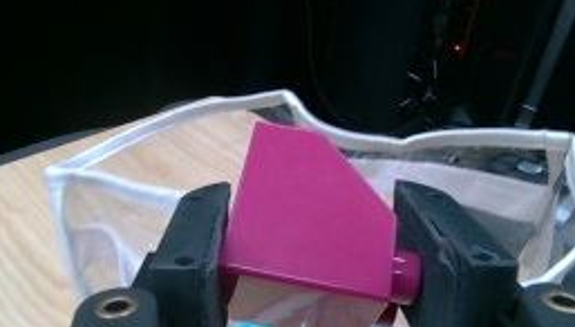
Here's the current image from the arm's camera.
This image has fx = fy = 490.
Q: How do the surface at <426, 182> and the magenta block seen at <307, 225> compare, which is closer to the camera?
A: magenta block seen at <307, 225>
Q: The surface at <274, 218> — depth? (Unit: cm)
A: 9.2
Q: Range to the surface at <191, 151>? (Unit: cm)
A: 60.2
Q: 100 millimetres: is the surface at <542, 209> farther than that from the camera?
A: yep
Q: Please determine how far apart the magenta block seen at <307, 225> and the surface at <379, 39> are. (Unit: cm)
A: 160.0
